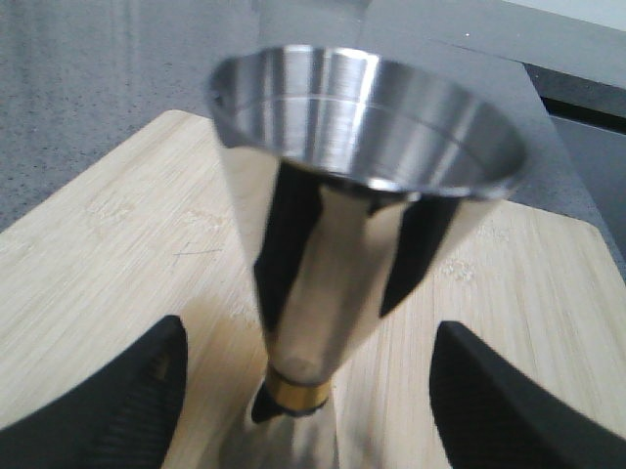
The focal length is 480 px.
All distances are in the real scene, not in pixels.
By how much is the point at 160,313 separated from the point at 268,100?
0.12 meters

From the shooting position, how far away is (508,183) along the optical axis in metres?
0.07

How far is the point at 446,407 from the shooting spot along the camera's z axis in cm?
10.6

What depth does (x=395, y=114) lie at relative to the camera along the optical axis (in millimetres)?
86

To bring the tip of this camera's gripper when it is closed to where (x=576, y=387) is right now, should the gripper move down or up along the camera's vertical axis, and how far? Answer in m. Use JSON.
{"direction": "down", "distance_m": 0.032}

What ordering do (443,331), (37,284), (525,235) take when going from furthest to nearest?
(525,235) → (37,284) → (443,331)

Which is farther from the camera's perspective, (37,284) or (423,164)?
(37,284)

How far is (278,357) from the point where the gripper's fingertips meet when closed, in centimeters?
2.9

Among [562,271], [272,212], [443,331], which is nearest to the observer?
[272,212]

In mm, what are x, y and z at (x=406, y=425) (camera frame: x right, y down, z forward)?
(30, 68, 158)

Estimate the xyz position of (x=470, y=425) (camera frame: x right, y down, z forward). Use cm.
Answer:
(3.0, 4.1, 9.4)

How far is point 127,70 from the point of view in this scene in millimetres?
392

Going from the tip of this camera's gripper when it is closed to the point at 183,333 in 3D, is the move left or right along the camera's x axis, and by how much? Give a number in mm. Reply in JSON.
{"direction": "left", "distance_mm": 29}

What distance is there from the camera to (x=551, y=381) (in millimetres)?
184

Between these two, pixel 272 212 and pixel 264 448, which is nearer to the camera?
pixel 272 212

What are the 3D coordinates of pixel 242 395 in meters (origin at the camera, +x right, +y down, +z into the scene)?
(-0.023, 0.058, 0.155)

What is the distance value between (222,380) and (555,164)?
35.3cm

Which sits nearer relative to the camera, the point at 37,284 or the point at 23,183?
the point at 37,284

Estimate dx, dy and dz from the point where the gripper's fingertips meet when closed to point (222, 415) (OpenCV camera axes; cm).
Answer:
(-2.7, 2.8, 3.2)

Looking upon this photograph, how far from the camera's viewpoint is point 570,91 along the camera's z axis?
0.68 m

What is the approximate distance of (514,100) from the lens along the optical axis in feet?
1.73

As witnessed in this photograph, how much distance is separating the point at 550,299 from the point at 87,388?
0.21 m

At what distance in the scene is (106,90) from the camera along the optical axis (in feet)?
1.16

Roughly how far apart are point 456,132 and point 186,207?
6.69 inches

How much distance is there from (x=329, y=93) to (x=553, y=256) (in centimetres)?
21.3

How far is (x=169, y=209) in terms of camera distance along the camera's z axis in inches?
8.82

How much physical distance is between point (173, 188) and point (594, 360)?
0.661ft
